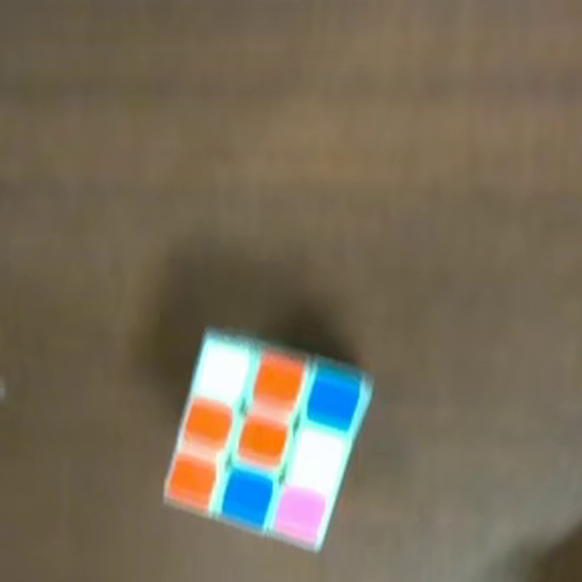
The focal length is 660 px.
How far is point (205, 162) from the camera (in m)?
0.278
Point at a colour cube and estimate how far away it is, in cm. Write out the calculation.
Location: (277, 403)
Edges: (238, 524), (292, 352)
Apparent size = √((292 − 238)² + (524 − 352)²) = 180 px
Actual size ≈ 6.0 cm
Distance from the camera = focal length × actual size ÷ apparent size = 660 × 6.0 ÷ 180 = 22.0 cm
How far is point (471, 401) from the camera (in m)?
0.262
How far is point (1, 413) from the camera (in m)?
0.291
